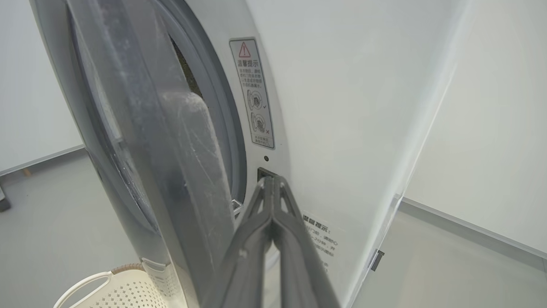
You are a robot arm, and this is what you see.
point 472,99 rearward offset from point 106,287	121 mm
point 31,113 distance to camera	908 mm
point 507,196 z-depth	590 mm
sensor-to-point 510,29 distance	471 mm
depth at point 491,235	643 mm
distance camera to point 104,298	447 mm
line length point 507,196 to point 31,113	1683 mm
